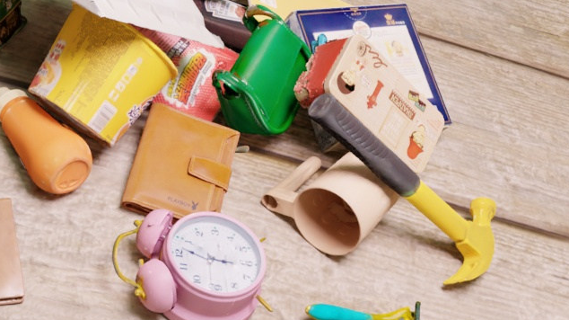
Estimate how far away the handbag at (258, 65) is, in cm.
96.5
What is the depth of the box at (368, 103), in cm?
95.3
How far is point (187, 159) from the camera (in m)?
0.88
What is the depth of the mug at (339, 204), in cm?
92.2
